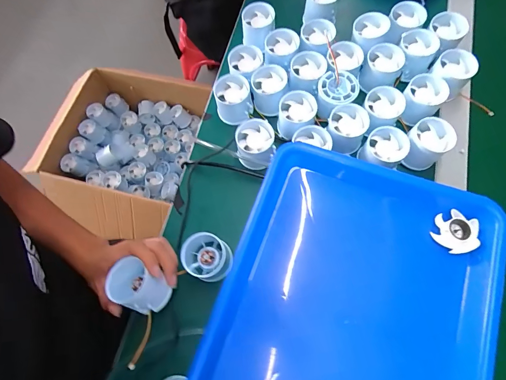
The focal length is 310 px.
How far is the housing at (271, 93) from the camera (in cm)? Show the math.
Edge pixels: (269, 64), (269, 116)
True span ≈ 7.8 cm
Apparent span = 116 - 64 = 52 px
Depth = focal length · true span / apparent span = 310 · 7.8 / 52 = 46.5 cm
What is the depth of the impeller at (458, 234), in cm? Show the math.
Edge pixels: (429, 232), (479, 232)
True span ≈ 5.3 cm
Apparent span = 479 - 429 = 50 px
Depth = focal length · true span / apparent span = 310 · 5.3 / 50 = 32.9 cm
